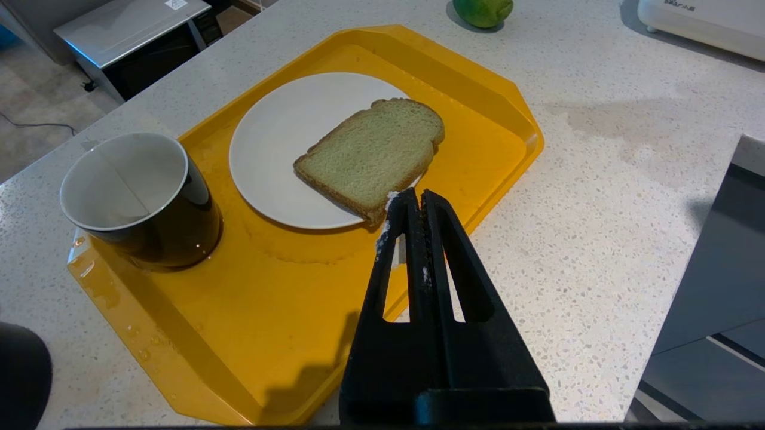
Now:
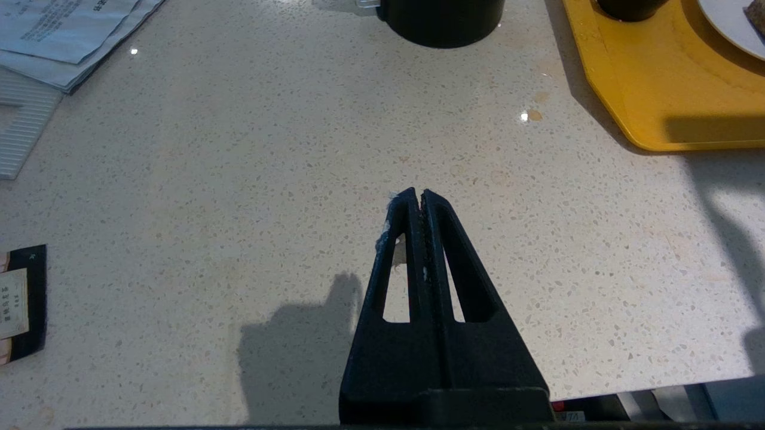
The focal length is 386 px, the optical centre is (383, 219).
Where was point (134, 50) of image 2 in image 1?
out of view
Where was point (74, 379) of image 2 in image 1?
out of view
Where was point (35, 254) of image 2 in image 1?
out of view
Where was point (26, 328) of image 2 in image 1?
out of view
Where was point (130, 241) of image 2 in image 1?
out of view
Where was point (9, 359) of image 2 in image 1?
out of view
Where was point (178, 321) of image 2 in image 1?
out of view
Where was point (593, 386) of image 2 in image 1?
out of view
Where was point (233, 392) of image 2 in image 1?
out of view
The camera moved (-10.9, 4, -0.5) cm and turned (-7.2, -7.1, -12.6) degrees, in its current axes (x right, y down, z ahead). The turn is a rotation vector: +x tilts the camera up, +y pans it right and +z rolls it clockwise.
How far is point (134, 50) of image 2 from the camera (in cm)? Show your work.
In image 1: out of view, so can't triangulate
Estimated depth ≈ 40.6 cm
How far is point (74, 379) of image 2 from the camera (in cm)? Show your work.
In image 1: out of view, so can't triangulate
Estimated depth ≈ 27.9 cm
